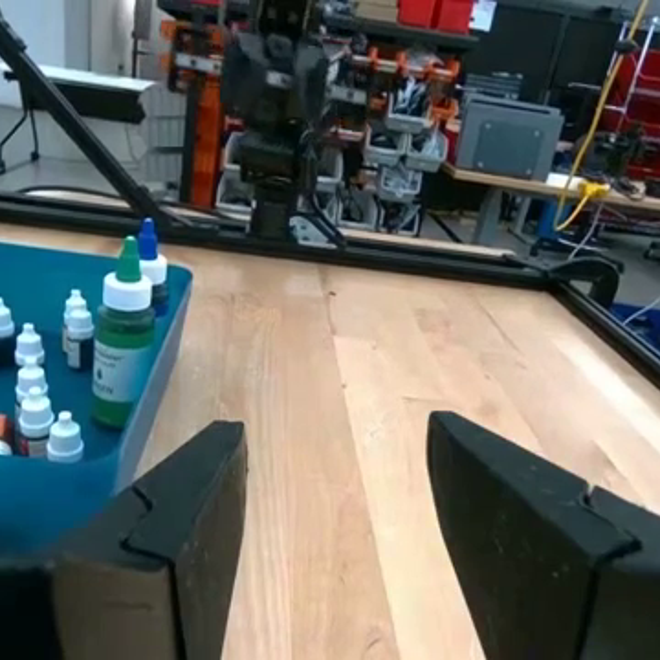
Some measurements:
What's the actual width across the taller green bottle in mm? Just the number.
33
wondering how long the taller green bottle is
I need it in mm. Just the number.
117
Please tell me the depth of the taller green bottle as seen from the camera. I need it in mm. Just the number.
345
